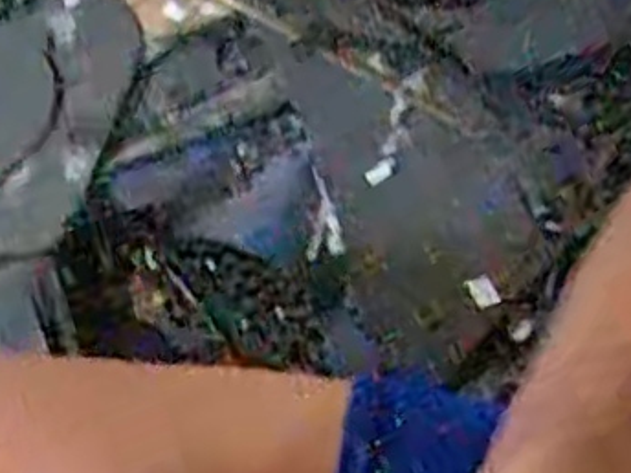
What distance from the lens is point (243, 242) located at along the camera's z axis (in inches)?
30.95

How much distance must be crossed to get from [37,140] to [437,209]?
28.7cm

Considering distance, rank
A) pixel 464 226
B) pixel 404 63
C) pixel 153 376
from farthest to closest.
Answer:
pixel 404 63 → pixel 464 226 → pixel 153 376

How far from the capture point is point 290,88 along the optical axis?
86.2 centimetres

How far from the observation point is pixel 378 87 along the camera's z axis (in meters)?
0.853

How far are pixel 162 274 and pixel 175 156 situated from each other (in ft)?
0.320

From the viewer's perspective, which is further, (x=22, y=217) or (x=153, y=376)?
(x=22, y=217)

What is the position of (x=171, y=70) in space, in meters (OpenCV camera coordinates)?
(-0.103, -0.119, 0.880)

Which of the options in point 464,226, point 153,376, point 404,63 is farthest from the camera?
point 404,63

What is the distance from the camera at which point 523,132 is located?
794 mm

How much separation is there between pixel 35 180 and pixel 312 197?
0.193 meters

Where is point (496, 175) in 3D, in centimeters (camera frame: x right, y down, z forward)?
(11.3, -3.9, 78.8)

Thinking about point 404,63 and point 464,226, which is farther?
point 404,63

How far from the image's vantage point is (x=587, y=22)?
0.876m

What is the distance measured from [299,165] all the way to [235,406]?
300mm

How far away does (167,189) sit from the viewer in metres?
0.816

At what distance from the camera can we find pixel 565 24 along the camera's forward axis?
0.884m

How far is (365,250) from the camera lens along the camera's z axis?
0.768 m

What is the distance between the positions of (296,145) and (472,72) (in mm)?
127

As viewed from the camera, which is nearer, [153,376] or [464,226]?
[153,376]

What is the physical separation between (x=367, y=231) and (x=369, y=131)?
3.14 inches

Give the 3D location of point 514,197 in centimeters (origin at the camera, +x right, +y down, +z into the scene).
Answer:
(12.2, -2.4, 77.5)

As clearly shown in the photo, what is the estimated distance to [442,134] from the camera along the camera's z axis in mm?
819
